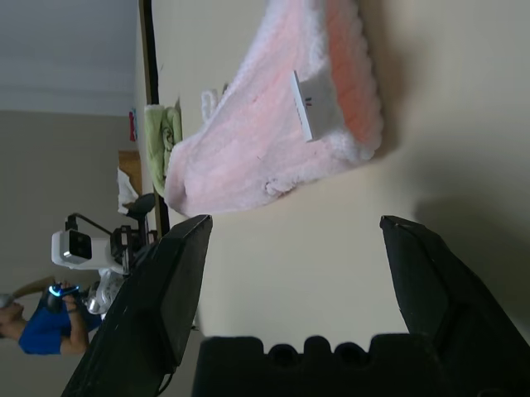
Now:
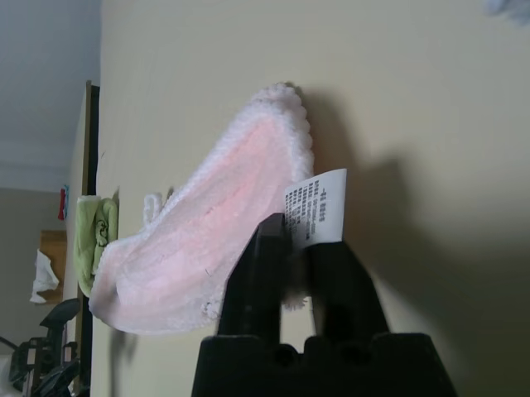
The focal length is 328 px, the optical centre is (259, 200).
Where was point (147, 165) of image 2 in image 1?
[202, 66]
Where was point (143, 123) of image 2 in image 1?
[195, 24]
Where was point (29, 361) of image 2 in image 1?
[123, 242]
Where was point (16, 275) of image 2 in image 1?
[103, 191]
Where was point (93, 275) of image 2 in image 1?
[165, 176]
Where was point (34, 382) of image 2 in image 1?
[129, 258]
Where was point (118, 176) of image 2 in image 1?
[178, 85]
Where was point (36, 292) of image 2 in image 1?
[121, 204]
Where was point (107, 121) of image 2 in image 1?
[161, 32]
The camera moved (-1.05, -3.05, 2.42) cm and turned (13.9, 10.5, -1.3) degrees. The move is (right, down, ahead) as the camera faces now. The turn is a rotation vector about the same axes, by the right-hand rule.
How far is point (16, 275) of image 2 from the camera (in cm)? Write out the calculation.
Same point in image 1: (103, 191)
Lens distortion: small
Without the rotation = (103, 191) rotated by (-13.9, -10.5, 1.3) degrees = (15, 271)
Disparity in y = 271 − 275 = -4 px, too small to triangulate
Depth ≈ 196.6 cm
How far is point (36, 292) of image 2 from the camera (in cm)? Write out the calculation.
Same point in image 1: (121, 204)
Lens distortion: small
Without the rotation = (121, 204) rotated by (-13.9, -10.5, 1.3) degrees = (36, 286)
Disparity in y = 286 − 292 = -6 px, too small to triangulate
Depth ≈ 169.3 cm
